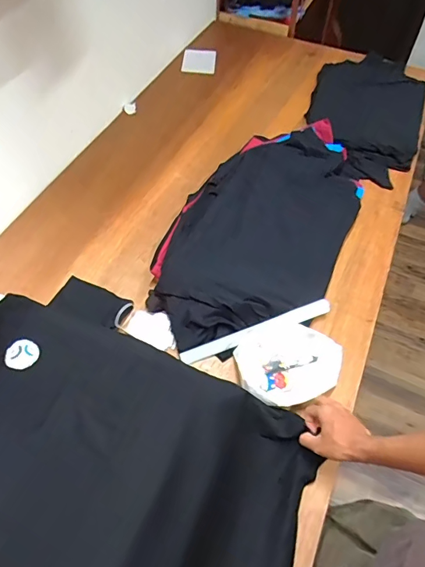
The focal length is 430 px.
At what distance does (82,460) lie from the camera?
68.2 centimetres

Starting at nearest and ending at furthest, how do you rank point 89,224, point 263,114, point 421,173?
point 89,224 → point 263,114 → point 421,173

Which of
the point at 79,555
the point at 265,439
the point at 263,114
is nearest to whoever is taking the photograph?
the point at 79,555

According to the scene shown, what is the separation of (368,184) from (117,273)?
0.726m

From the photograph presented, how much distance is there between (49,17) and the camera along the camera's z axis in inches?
42.33

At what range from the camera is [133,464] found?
68.6 cm

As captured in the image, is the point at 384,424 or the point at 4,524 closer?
the point at 4,524

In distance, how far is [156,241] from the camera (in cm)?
105.9

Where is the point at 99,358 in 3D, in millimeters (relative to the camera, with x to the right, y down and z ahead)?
(-196, 131, 757)

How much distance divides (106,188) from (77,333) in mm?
493

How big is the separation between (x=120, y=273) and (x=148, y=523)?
52.3 centimetres

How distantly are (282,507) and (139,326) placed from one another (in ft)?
1.464

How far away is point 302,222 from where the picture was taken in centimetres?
107.5

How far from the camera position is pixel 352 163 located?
1.243 m

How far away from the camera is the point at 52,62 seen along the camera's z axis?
116.4cm

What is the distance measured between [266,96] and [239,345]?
885 millimetres

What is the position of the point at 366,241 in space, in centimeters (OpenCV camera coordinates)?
(38.7, -10.6, 109.3)

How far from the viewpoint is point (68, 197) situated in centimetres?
111.6

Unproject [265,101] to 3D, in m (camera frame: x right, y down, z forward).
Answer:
(0.169, -0.578, 1.383)

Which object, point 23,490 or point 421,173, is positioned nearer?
point 23,490

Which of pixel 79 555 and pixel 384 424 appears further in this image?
pixel 384 424

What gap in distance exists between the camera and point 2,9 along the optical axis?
0.989m

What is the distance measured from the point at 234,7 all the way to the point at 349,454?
1.613 m
